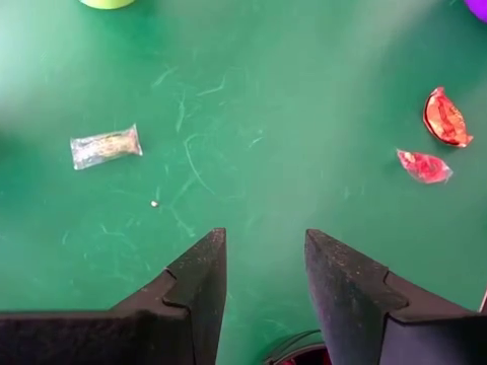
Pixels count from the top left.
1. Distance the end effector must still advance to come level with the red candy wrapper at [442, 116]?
29.9 centimetres
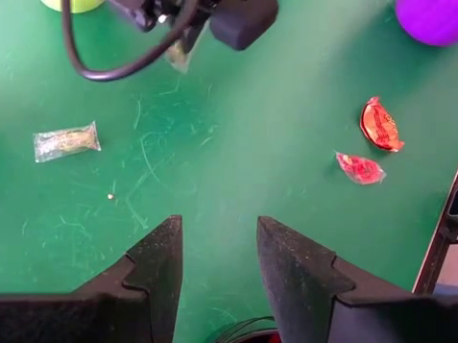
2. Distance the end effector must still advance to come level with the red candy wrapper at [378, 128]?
30.3 centimetres
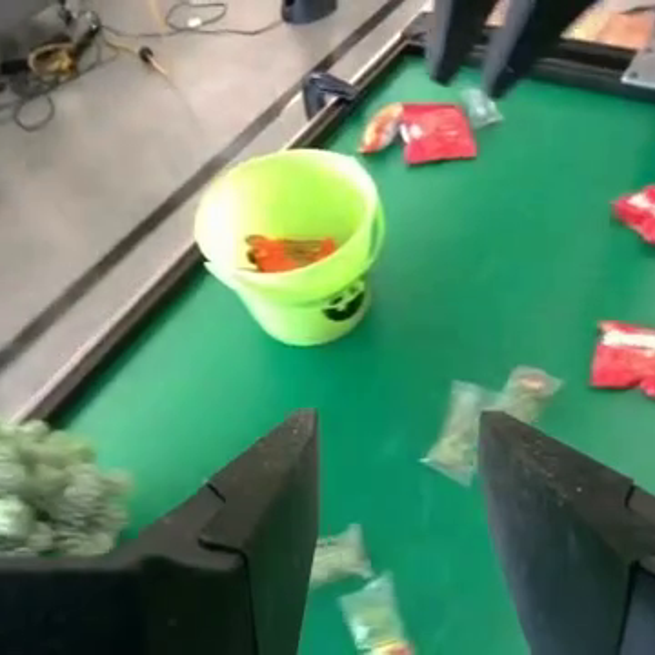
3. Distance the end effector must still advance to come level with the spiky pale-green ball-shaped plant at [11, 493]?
19.3 centimetres
